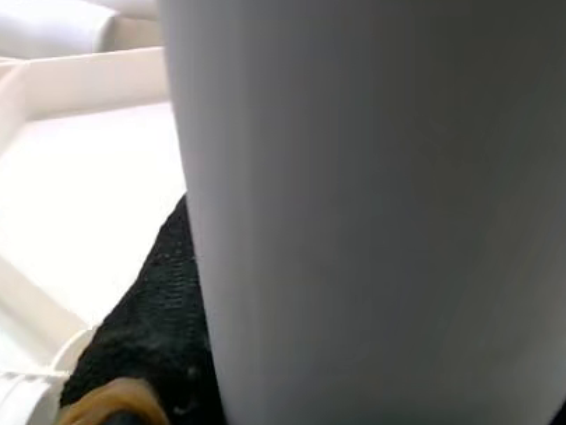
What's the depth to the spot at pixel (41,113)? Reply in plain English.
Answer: The spot at pixel (41,113) is at a depth of 0.278 meters.
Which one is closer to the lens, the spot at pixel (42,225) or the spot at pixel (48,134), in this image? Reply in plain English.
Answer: Comparing the spot at pixel (42,225) with the spot at pixel (48,134), the nearer to the camera is the spot at pixel (42,225).
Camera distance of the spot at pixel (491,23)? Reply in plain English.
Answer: The depth of the spot at pixel (491,23) is 0.034 meters.
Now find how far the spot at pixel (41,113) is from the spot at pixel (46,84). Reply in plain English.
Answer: Measured in 3D, the distance from the spot at pixel (46,84) to the spot at pixel (41,113) is 0.015 meters.
